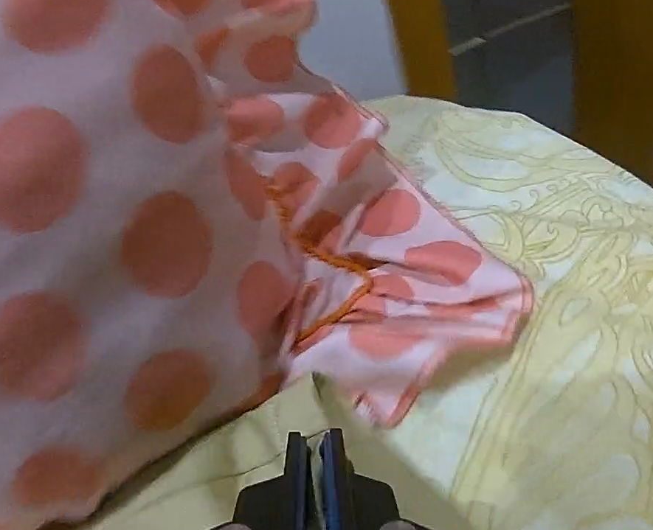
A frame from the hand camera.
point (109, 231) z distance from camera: 10.7 cm
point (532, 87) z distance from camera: 106.3 cm
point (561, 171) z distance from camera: 19.3 cm
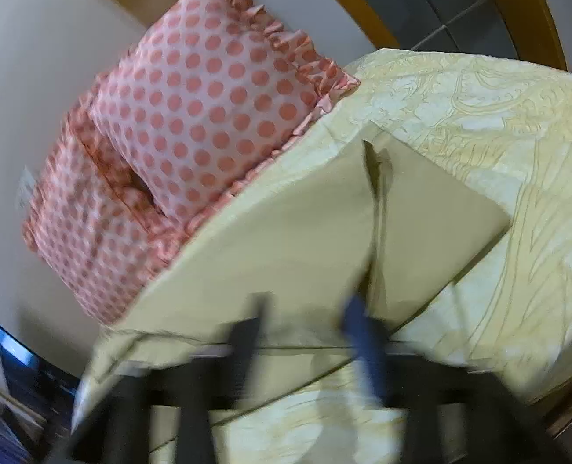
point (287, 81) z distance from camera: 39.2 cm
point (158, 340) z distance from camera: 33.1 cm
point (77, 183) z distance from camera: 50.4 cm
